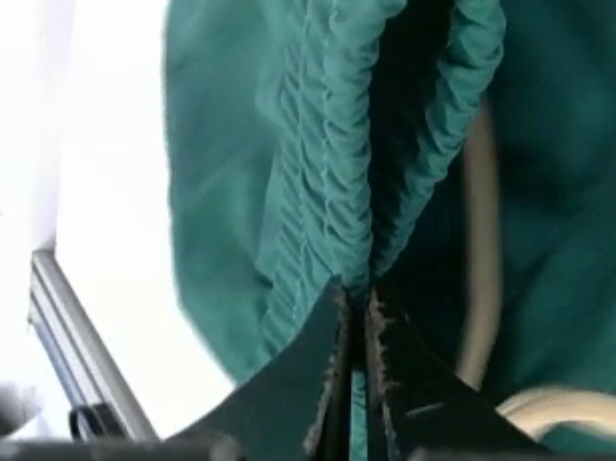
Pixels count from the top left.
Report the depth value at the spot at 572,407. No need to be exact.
18 cm
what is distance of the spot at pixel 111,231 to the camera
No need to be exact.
59 cm
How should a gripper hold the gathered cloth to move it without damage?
Pinch a fold gently and lift slowly.
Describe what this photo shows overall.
A green-teal piece of cloth with ruched, gathered edges fills much of the view, with a dark gripper at its lower part. A pale, curved cord or strap lies on the right, and a bright white surface and a metallic bar are on the left.
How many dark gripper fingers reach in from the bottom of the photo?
Two dark gripper fingers reach in from the bottom.
